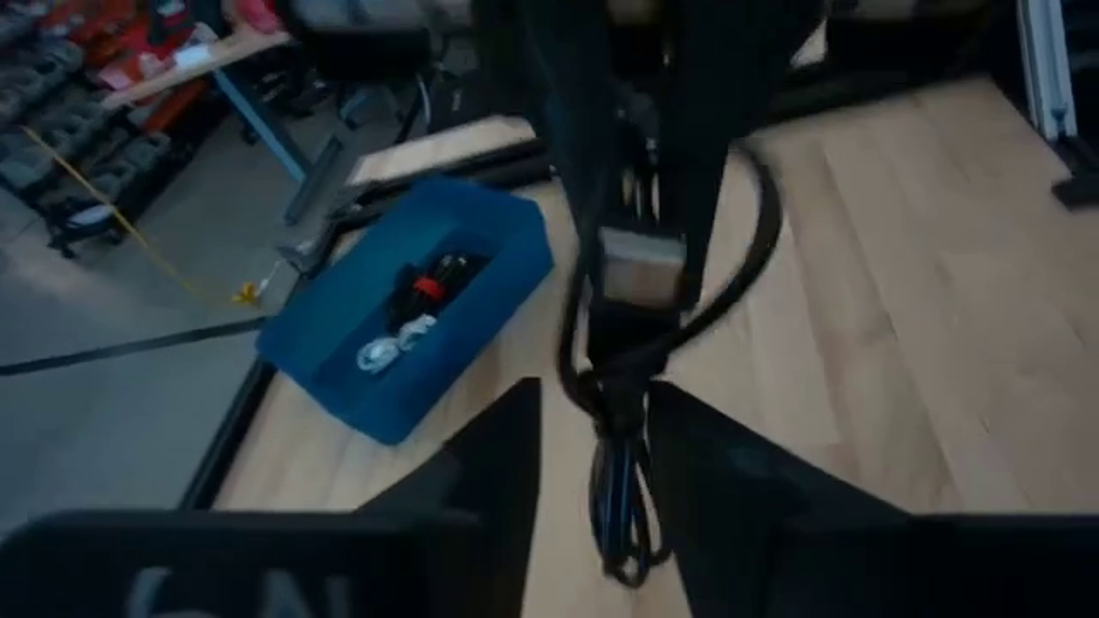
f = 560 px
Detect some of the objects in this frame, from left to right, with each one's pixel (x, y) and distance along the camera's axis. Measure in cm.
- gray storage bin: [52, 72], 368.9 cm
- gray storage bin: [66, 136], 378.0 cm
- gray storage bin: [67, 54], 374.4 cm
- gray storage bin: [93, 117], 389.8 cm
- gray storage bin: [112, 177], 391.6 cm
- gray storage bin: [145, 151], 410.0 cm
- blue plastic bin: [316, 337], 57.4 cm
- white cable: [375, 357], 52.4 cm
- white cable: [412, 332], 49.5 cm
- black cable bundle: [430, 292], 54.9 cm
- wooden workbench: [921, 330], 37.5 cm

